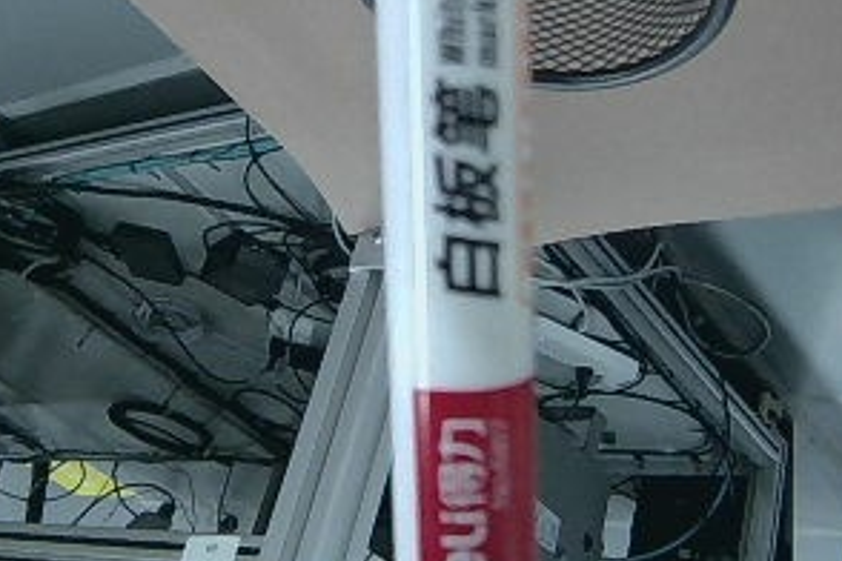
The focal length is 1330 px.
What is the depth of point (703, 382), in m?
2.316
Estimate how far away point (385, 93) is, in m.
0.119
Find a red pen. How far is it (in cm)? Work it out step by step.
Pixel: (448, 230)
Edge pixels: (381, 211), (518, 208)
Size in pixels = sqrt((518 - 381)^2 + (211 - 208)^2) = 137 px
Physical size: about 1.2 cm
Depth = focal length * physical size / size in pixels = 1330 * 1.2 / 137 = 11.6 cm
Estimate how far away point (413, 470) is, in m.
0.123
